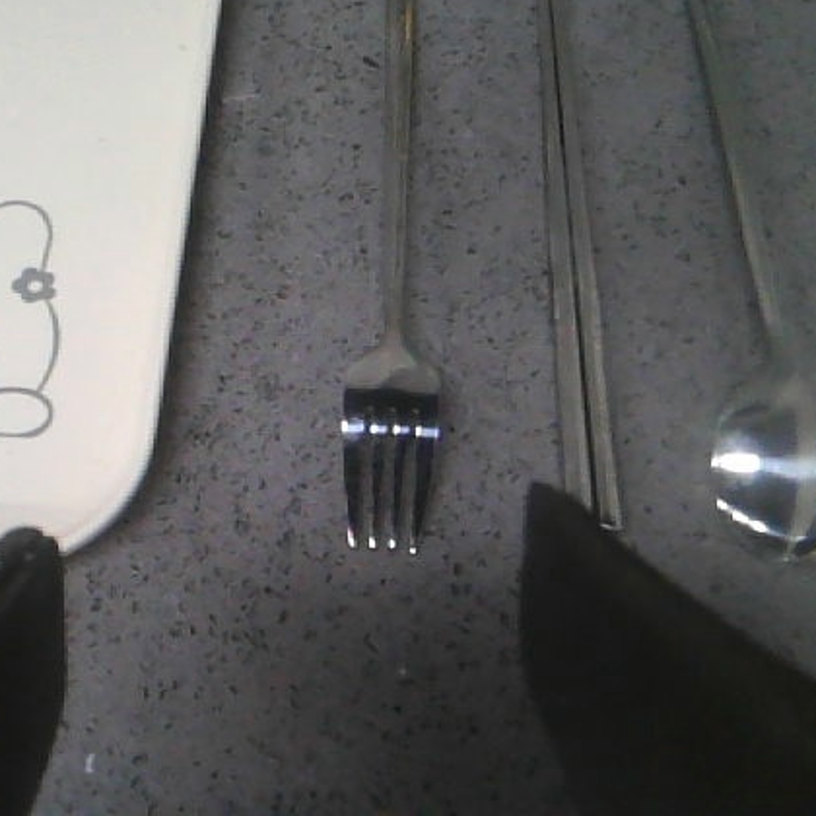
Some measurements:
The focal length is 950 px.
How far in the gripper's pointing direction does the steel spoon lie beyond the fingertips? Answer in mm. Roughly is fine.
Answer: The steel spoon: 114 mm.
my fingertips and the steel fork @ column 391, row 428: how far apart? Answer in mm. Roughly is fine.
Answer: It measures 127 mm.
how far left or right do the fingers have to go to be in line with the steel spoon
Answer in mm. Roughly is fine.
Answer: Roughly 122 mm to the right for the steel spoon.
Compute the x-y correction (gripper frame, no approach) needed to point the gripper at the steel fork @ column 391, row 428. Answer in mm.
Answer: In the gripper's frame, pointing the fingers straight at the steel fork @ column 391, row 428 calls for a shift of 24 mm to the right and 38 mm down.
